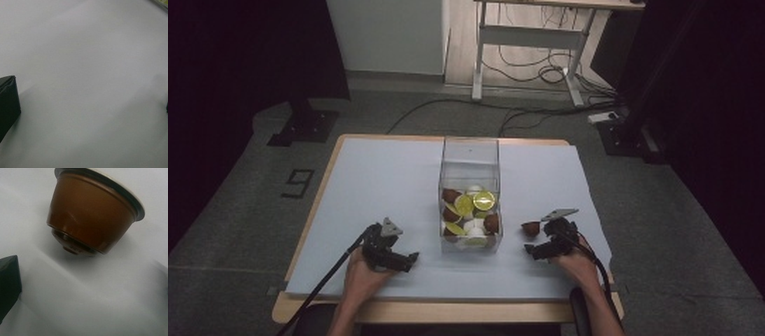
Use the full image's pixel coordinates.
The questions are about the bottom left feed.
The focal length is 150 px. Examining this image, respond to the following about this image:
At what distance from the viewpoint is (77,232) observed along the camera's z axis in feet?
0.224

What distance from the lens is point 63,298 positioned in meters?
0.094

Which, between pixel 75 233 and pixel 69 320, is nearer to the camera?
pixel 75 233

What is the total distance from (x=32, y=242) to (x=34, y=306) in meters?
0.042

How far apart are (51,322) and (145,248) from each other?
78 mm

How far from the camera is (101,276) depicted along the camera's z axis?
0.099 m

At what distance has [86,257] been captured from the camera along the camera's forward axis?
0.103m

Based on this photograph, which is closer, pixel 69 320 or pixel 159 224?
pixel 69 320

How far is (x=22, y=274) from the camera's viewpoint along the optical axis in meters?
0.098

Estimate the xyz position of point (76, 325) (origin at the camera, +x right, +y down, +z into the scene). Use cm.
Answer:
(-0.4, 4.4, 9.0)

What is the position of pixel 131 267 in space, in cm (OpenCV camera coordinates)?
(3.1, 1.0, 10.2)

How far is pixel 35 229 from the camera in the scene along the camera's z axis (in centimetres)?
10.8

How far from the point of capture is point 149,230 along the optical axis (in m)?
0.110

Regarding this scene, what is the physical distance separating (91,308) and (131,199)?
0.065 meters

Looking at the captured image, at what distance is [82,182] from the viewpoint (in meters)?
0.065

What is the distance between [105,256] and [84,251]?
1.18 inches

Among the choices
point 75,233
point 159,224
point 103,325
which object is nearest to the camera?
point 75,233
